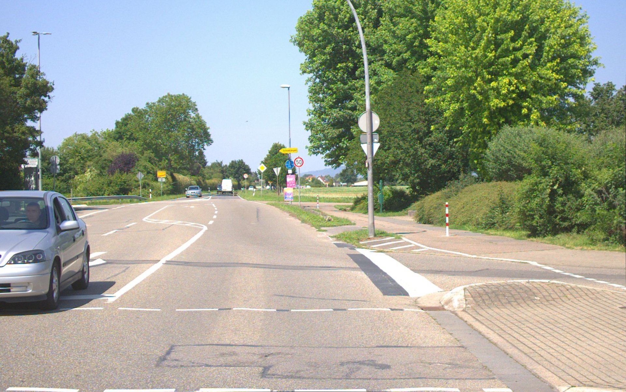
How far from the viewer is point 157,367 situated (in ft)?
29.9

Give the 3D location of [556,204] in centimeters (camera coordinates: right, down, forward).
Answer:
(615, 30, 2795)

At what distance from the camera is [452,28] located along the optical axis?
5422cm

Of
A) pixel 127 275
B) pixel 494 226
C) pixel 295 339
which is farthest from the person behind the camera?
pixel 494 226

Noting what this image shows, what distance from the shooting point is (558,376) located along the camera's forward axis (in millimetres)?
8850

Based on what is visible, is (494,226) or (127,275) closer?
(127,275)

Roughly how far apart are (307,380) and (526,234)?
22.3 m

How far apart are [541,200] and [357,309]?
53.5 feet

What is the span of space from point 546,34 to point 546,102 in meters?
3.18

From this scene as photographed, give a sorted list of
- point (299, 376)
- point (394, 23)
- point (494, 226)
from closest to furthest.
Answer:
point (299, 376) → point (494, 226) → point (394, 23)

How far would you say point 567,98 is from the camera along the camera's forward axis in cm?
5217

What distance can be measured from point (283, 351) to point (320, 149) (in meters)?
59.8

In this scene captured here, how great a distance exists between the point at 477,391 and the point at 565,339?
292 centimetres

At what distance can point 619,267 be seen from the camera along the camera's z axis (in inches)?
778

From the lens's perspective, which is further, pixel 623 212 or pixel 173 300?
pixel 623 212

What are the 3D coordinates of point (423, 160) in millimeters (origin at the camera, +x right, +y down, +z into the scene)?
(5797, -1628, 57461)

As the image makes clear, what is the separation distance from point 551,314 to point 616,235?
13237mm

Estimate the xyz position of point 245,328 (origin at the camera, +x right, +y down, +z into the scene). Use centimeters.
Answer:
(-68, 140, 1160)

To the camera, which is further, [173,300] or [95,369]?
[173,300]

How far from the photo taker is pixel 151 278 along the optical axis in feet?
56.8

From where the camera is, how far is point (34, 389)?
8.16 metres

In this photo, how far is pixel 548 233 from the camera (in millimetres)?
28820

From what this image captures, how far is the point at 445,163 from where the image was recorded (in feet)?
185
